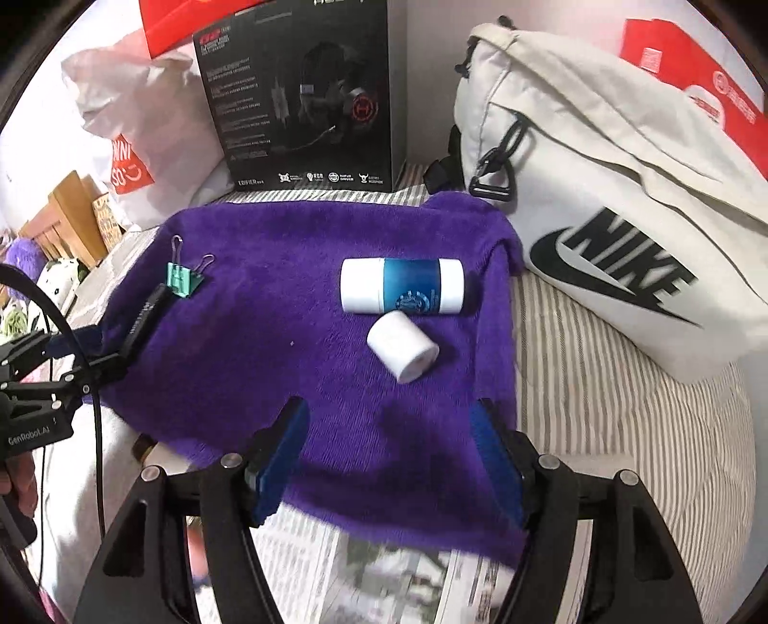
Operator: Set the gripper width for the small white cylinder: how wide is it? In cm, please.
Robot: Looks like 2.8 centimetres.
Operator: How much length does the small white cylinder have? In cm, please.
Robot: around 4.0 centimetres
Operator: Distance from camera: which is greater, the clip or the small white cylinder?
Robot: It would be the clip.
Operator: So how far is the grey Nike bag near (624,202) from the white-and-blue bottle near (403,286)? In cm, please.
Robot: That's roughly 15.4 centimetres.
